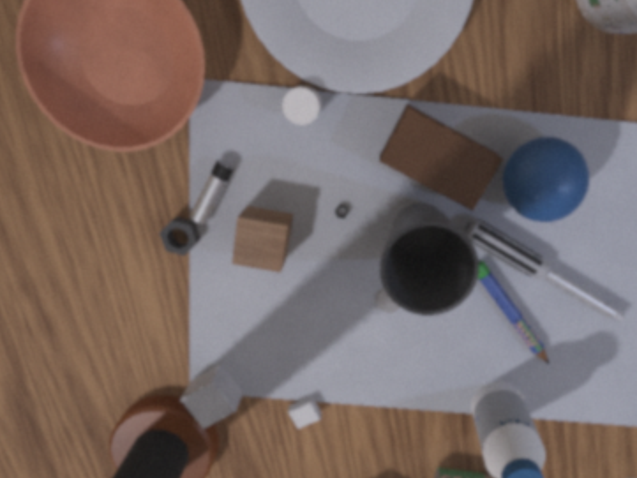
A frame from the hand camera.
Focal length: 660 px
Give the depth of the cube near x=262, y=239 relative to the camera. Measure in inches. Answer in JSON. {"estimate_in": 19.6}
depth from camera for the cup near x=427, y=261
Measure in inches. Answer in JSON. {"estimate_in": 20.2}
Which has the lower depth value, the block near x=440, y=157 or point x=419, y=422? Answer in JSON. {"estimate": "block near x=440, y=157"}
